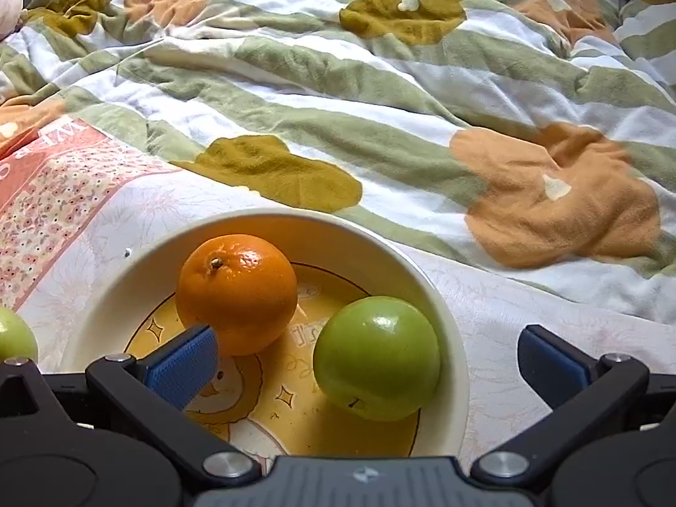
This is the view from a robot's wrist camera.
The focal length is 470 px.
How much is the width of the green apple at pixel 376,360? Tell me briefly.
About 55 mm.

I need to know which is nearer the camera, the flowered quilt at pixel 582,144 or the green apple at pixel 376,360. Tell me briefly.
It looks like the green apple is nearer.

